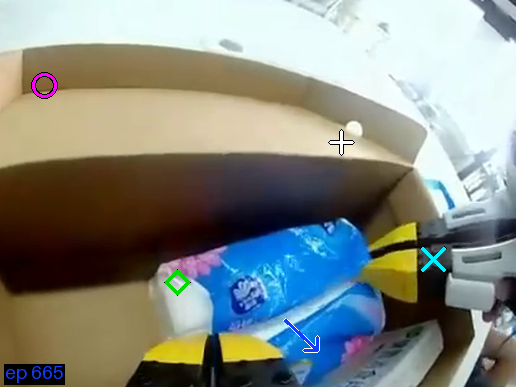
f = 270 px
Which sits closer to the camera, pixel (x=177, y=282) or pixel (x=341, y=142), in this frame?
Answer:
pixel (x=177, y=282)
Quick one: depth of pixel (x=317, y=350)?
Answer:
4.6 inches
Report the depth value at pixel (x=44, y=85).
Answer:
5.8 inches
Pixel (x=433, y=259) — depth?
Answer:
4.9 inches
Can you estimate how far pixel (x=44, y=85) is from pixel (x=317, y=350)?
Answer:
10.5 inches
